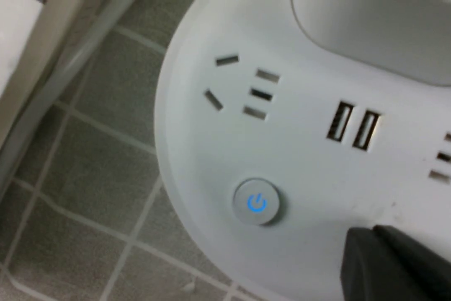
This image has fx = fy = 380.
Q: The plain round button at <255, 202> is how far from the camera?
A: 12.5 centimeters
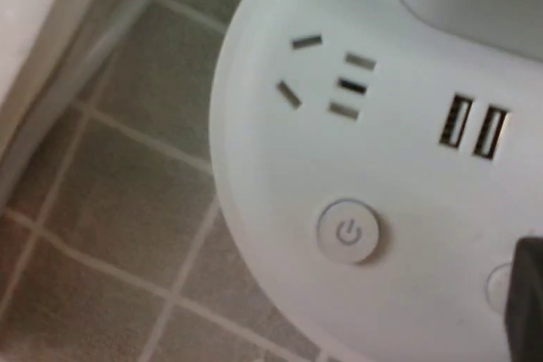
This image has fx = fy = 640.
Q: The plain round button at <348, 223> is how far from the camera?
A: 15.6 centimeters
